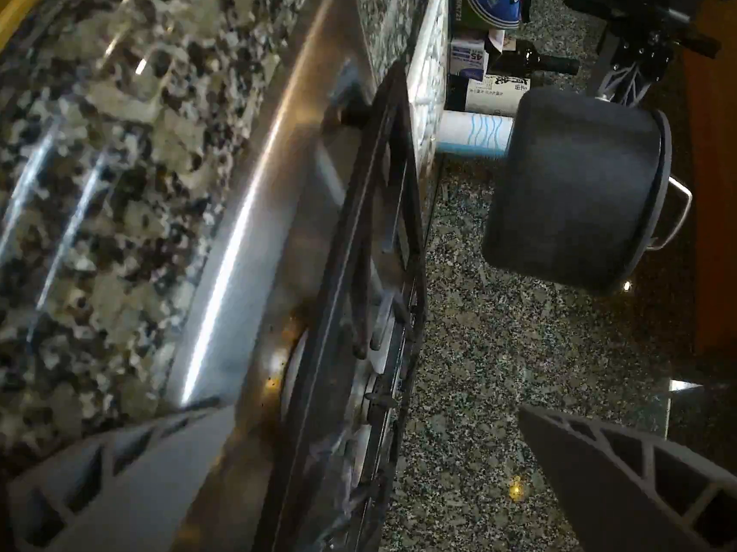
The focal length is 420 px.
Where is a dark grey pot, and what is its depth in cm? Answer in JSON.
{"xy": [574, 192], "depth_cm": 26.6}
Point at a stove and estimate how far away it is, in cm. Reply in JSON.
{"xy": [252, 234], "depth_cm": 13.3}
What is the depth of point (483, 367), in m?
0.653
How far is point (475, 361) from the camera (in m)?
0.657
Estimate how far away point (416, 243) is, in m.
0.371
